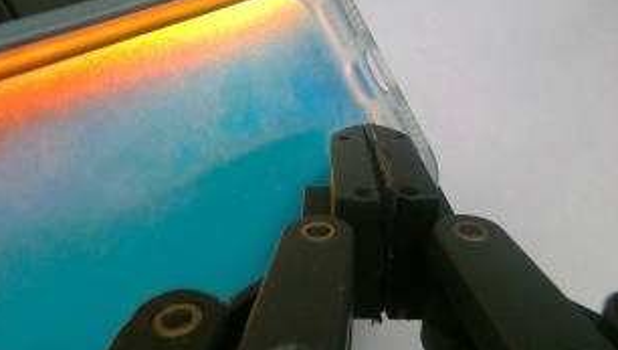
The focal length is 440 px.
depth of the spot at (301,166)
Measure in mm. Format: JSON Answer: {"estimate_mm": 106}
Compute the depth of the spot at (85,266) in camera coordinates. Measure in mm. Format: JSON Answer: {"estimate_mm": 87}
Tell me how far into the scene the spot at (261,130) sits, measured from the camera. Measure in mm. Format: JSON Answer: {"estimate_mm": 105}
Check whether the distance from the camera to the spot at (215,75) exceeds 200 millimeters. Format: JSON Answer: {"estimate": false}
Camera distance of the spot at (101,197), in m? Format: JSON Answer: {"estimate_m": 0.091}
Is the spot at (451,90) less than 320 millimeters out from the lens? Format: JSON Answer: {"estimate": true}
